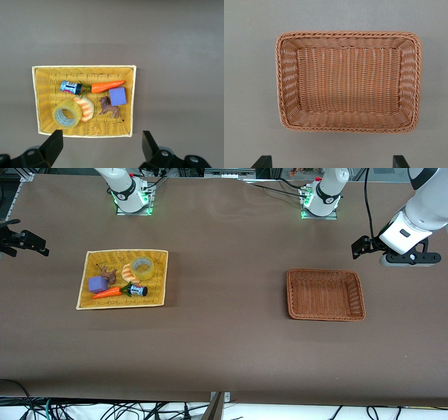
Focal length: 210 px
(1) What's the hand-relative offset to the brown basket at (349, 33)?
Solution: 19 mm to the right / 147 mm up / 324 mm forward.
